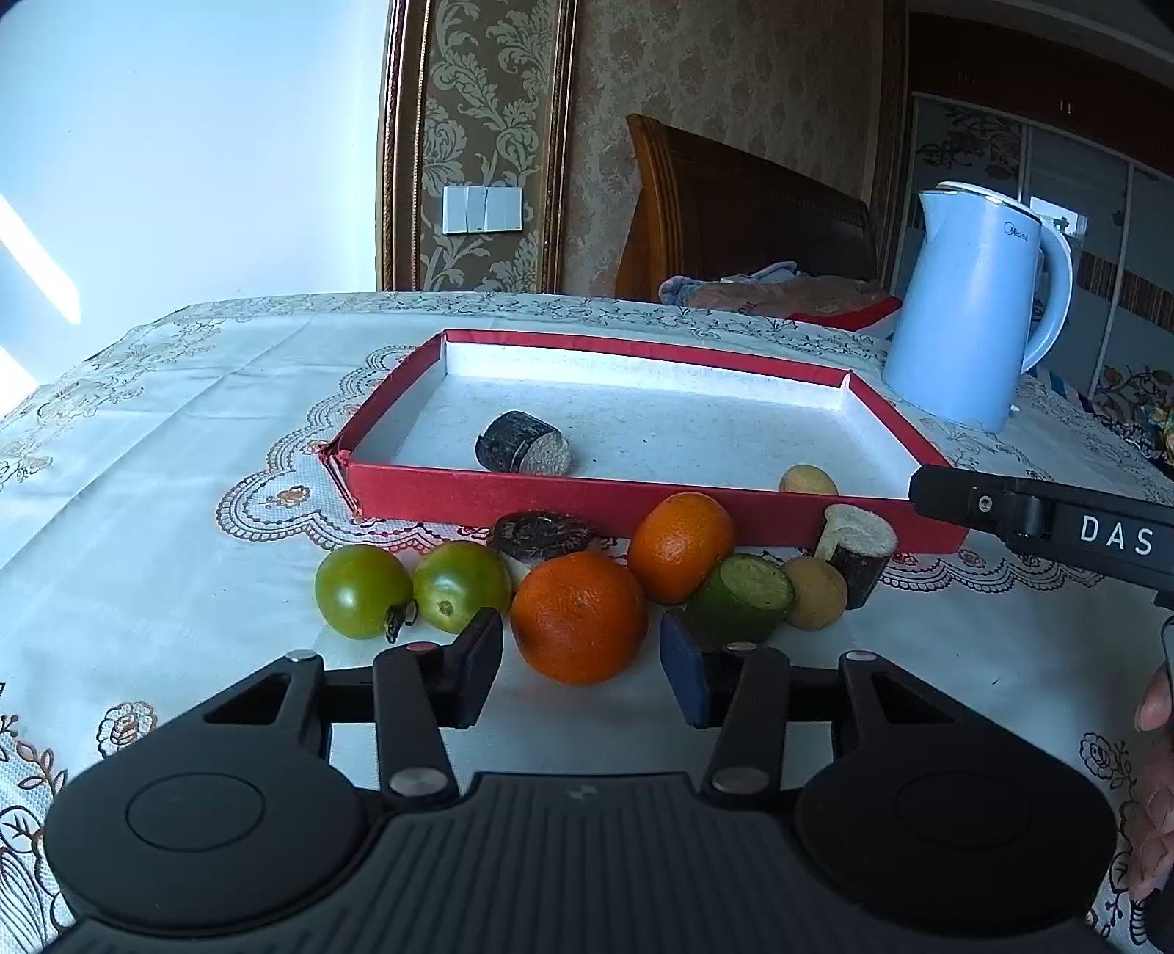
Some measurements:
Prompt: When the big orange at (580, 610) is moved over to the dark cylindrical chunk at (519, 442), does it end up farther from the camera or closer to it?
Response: farther

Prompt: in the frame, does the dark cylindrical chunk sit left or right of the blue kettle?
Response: left

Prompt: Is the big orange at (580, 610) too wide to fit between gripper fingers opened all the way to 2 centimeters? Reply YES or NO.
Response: YES.

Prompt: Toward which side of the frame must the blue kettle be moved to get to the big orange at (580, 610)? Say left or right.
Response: left

